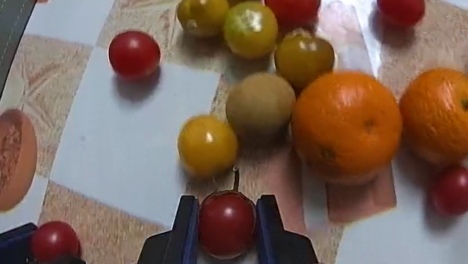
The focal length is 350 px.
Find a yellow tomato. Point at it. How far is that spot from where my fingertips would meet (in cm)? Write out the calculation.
Where the fingertips would meet: at (228, 216), depth ≈ 12.9 cm
Yellow tomato: at (207, 143), depth ≈ 12.4 cm
Forward = object depth − fingertip depth = 12.4 − 12.9 = -0.5 cm
Right of the fingertips ≈ -0.8 cm
Down from the fingertips ≈ -2.8 cm
Total distance = √(forward² + right² + down²) = √((-0.5)² + (-0.8)² + (-2.8)²) = 3.0 cm
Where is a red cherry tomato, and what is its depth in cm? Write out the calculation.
Position in the image: (135, 56)
Edge pixels: (134, 30), (134, 79)
Size in pixels = 79 − 30 = 49 px
Physical size ≈ 2.0 cm
Distance from the camera = focal length × physical size ÷ size in pixels = 350 × 2.0 ÷ 49 = 14.3 cm
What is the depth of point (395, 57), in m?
0.139
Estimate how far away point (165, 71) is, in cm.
15.1
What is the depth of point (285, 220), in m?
0.130
